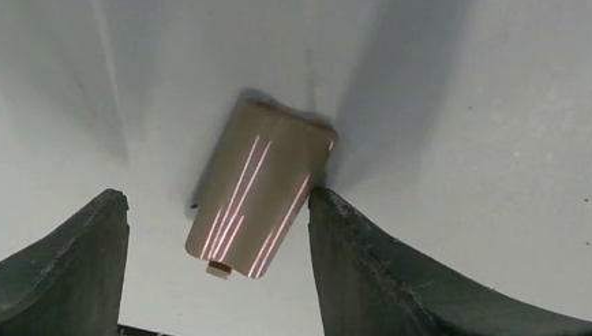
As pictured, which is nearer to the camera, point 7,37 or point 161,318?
point 7,37

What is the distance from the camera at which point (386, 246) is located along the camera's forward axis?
0.341 feet

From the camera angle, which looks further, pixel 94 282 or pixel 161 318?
pixel 161 318

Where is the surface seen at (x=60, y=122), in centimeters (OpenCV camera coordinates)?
(-6.2, -1.2, 14.9)

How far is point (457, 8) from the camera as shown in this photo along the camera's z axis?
0.108m

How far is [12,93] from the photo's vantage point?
14.4cm

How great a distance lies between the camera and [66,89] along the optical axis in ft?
0.459

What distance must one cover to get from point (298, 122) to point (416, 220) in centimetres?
4.3

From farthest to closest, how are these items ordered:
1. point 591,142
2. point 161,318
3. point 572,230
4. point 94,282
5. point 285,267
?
1. point 161,318
2. point 285,267
3. point 572,230
4. point 591,142
5. point 94,282

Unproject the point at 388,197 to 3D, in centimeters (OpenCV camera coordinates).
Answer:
(2.2, 0.7, 14.8)

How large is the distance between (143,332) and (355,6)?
0.171m

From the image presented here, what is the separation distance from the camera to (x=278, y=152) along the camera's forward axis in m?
0.137

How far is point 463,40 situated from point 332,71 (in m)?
0.026

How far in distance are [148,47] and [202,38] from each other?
0.044ft

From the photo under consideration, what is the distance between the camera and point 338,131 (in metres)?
0.135

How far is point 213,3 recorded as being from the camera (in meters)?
0.115

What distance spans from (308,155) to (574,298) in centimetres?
8.3

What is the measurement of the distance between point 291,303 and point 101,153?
80 mm

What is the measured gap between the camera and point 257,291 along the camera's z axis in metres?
0.193

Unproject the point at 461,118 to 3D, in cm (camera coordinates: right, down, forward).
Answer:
(3.4, -1.0, 12.6)

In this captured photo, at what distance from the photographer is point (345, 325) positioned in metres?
0.109

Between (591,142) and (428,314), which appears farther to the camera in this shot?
(591,142)

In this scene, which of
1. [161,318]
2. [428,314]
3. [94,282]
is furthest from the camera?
[161,318]
